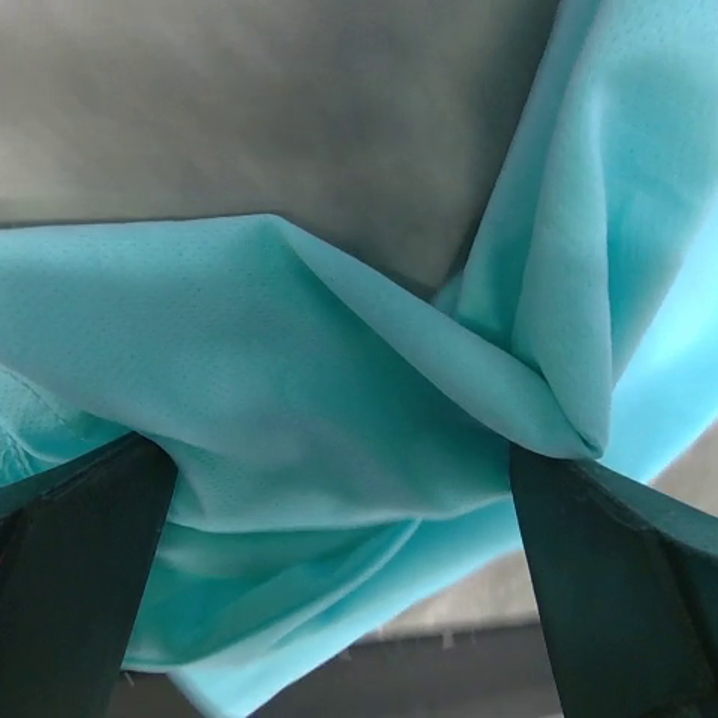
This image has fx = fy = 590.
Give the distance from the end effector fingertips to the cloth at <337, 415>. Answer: 6 millimeters
